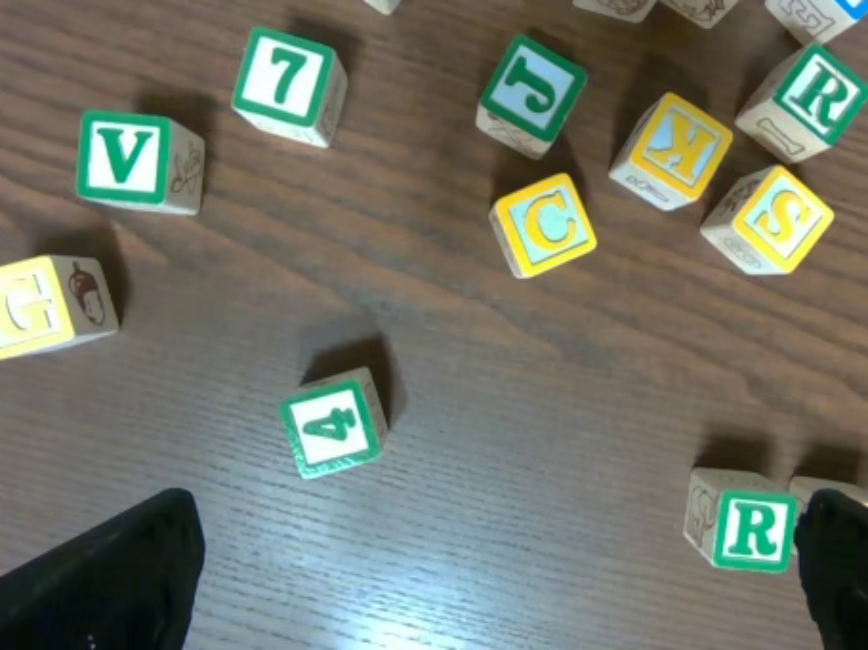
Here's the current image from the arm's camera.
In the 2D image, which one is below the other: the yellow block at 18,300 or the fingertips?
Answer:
the fingertips
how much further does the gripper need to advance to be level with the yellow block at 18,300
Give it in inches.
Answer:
4.6
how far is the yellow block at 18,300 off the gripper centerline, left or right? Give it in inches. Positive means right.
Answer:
-6.4
